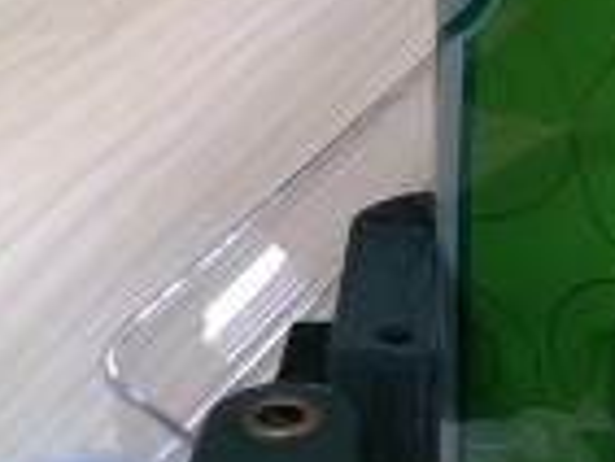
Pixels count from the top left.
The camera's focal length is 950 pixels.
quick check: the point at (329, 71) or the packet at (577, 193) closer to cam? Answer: The packet at (577, 193)
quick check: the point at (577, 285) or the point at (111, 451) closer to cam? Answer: The point at (577, 285)
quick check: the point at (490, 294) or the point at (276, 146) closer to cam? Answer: The point at (490, 294)
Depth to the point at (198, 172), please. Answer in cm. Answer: Roughly 35.7 centimetres
